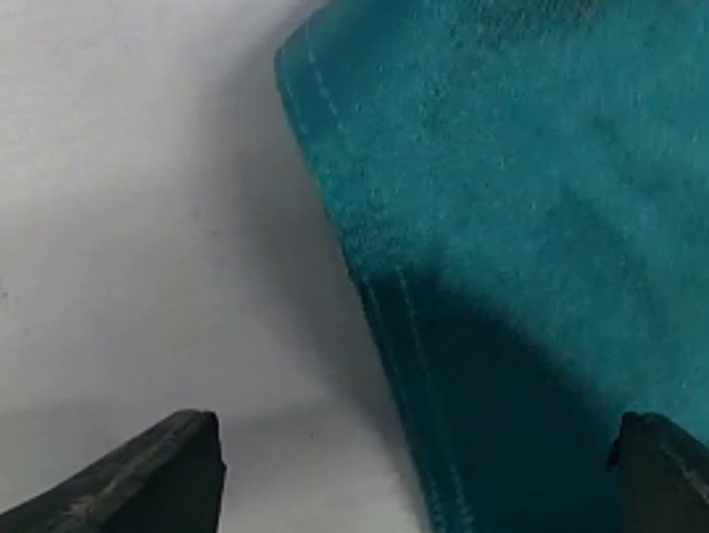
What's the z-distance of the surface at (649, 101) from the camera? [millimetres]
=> It's roughly 176 millimeters from the lens.
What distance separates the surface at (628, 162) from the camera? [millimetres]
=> 177 millimeters or so.
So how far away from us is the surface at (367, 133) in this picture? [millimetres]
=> The surface at (367, 133) sits about 164 millimeters away.
